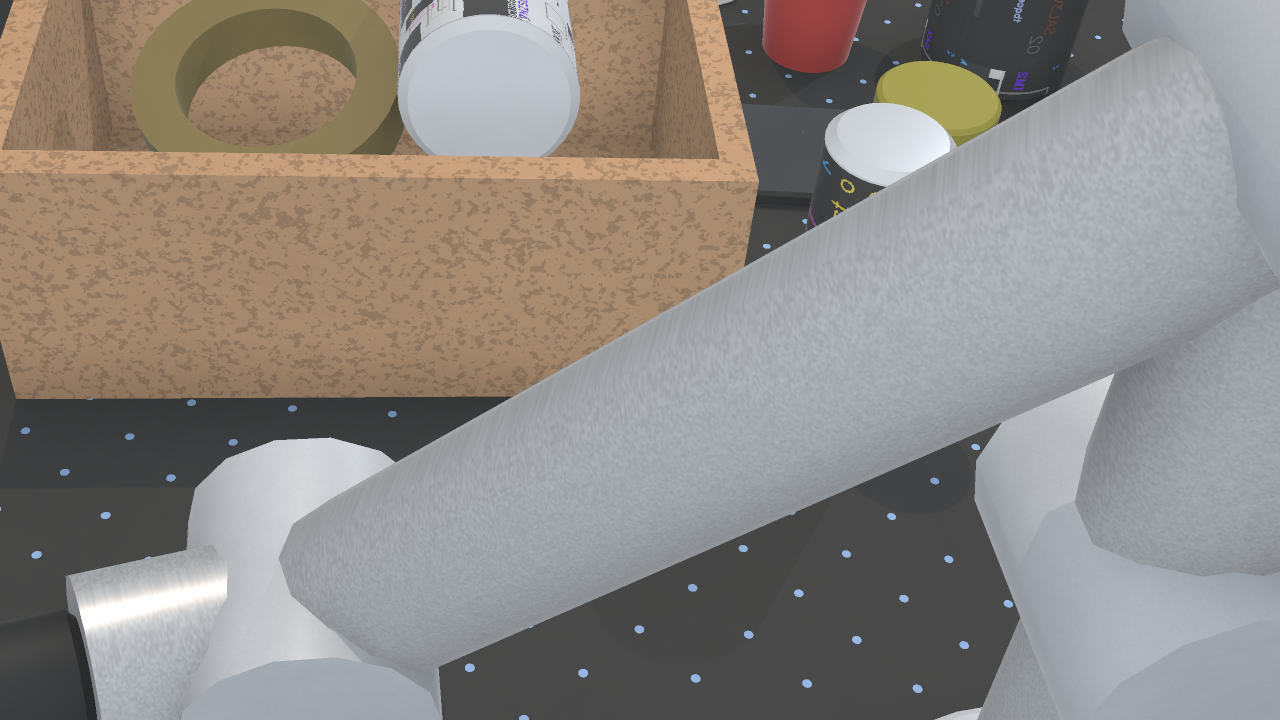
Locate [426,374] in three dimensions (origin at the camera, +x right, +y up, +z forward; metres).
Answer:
(-0.091, -0.006, 0.678)

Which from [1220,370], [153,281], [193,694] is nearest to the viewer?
[1220,370]

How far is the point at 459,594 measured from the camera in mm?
440

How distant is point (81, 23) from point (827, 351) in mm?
498

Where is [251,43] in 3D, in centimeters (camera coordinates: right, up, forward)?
(-17.2, 14.0, 70.5)

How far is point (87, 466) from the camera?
0.644 metres

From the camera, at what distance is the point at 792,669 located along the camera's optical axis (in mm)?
603

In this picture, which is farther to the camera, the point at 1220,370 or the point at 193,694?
the point at 193,694

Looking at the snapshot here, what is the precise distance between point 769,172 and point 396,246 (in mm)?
249

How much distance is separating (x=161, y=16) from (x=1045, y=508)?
519 mm

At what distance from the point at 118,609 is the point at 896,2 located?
641 millimetres

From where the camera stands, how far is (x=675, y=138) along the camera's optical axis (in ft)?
2.446

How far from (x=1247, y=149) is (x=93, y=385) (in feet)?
1.659

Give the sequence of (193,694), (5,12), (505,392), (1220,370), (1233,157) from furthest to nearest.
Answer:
(5,12), (505,392), (193,694), (1220,370), (1233,157)

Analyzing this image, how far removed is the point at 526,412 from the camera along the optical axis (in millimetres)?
424

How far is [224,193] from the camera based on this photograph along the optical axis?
1.971 feet

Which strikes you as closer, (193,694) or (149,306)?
(193,694)

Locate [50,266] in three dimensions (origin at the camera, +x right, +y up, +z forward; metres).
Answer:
(-0.229, 0.036, 0.618)

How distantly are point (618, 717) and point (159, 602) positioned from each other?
0.599 feet

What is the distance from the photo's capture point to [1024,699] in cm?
44.7

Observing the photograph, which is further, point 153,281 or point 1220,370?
point 153,281

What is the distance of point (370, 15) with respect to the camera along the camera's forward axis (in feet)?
2.259

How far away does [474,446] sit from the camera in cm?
43.4
